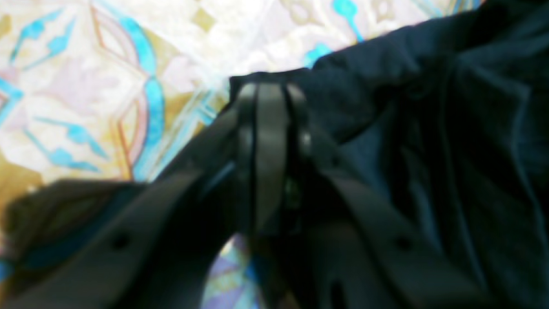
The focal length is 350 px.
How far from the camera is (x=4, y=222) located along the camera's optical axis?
0.319ft

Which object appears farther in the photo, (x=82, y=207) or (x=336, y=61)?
(x=336, y=61)

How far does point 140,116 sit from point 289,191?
0.054m

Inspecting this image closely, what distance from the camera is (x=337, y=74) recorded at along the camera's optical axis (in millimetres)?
132

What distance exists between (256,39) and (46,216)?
0.288 ft

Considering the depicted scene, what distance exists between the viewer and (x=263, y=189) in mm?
93

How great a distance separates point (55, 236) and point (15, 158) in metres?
0.025

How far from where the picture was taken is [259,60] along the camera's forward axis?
5.00 inches

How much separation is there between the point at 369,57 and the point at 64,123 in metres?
0.111

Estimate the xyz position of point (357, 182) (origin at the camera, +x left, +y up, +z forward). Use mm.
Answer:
(-19, -6, 80)

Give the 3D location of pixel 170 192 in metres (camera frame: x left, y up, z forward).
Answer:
(0.022, -0.008, 0.076)

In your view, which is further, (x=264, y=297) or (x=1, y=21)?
(x=264, y=297)

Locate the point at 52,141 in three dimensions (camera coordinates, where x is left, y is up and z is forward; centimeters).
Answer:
(6.5, 0.4, 10.1)

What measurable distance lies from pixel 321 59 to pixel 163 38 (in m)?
0.059

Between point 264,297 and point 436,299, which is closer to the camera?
point 436,299

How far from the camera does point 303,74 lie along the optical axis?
0.430ft

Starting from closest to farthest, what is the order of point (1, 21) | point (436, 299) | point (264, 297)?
point (436, 299), point (1, 21), point (264, 297)

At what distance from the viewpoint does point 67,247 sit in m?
0.103

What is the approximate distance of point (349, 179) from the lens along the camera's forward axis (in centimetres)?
8.1

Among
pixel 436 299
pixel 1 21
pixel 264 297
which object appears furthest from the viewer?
pixel 264 297

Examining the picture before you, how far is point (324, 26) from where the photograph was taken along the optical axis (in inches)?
5.48

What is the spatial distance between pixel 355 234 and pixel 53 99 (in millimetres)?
92

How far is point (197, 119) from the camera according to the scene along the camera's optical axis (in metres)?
0.117
